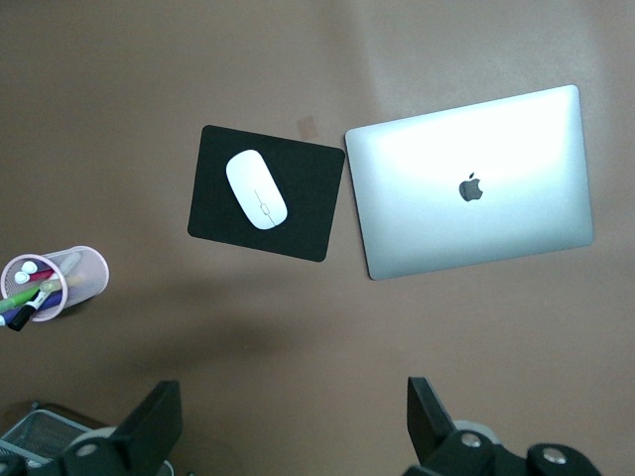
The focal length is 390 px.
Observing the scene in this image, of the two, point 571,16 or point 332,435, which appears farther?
point 332,435

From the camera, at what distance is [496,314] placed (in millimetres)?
540

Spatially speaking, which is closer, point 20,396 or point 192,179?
point 192,179

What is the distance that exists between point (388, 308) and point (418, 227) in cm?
12.4

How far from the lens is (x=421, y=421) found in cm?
12.7

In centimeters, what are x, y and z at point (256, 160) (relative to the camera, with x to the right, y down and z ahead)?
(-8.8, -11.2, 52.6)

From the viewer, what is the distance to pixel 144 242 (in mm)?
572

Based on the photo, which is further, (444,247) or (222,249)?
(222,249)

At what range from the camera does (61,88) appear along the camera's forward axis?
0.552m

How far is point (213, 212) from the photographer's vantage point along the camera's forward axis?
0.555 meters

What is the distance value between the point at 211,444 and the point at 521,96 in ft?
2.231

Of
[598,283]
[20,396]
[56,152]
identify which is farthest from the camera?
[20,396]

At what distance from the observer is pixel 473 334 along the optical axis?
54.7 centimetres

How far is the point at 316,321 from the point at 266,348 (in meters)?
0.087

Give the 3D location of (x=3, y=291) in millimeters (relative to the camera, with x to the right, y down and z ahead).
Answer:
(-409, 63, 491)

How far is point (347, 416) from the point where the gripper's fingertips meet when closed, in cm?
46.6

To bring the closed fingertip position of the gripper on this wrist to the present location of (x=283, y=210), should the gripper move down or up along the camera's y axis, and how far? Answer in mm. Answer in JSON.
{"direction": "up", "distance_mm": 106}

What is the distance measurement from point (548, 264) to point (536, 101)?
8.55 inches

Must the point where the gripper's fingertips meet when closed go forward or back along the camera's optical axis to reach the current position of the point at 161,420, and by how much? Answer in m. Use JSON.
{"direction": "back", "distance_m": 0.033}

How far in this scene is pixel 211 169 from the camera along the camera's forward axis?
54.7cm

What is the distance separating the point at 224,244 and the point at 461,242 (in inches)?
13.18

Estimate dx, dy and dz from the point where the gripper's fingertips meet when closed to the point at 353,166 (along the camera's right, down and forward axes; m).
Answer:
(0.055, -0.166, 0.358)

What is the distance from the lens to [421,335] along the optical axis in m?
0.554

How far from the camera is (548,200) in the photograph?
50.7 cm

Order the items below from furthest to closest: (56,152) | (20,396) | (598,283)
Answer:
(20,396) > (56,152) > (598,283)

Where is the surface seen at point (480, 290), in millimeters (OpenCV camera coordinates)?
(224, 67, 537)

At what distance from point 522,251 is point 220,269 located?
0.425 metres
